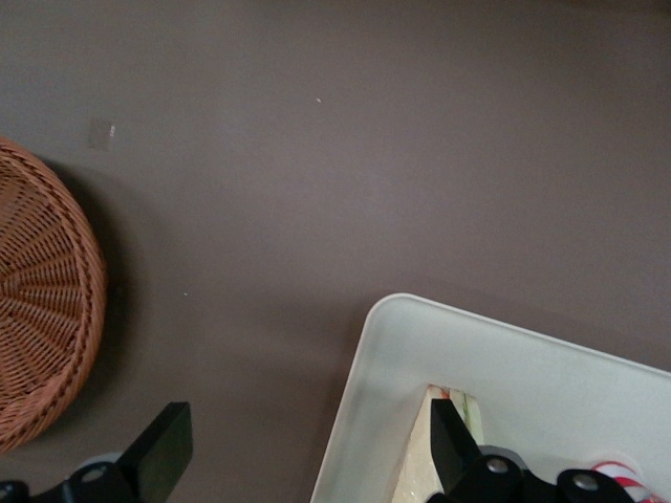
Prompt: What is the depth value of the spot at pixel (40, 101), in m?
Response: about 0.396 metres

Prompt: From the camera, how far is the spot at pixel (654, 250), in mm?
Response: about 360 millimetres

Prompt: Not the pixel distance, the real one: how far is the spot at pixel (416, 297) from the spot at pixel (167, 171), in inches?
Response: about 10.4 inches

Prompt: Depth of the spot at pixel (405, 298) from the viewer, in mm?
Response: about 372 millimetres

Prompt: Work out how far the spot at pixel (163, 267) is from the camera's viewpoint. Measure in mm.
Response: about 391 millimetres

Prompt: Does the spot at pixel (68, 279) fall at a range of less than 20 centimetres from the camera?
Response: no

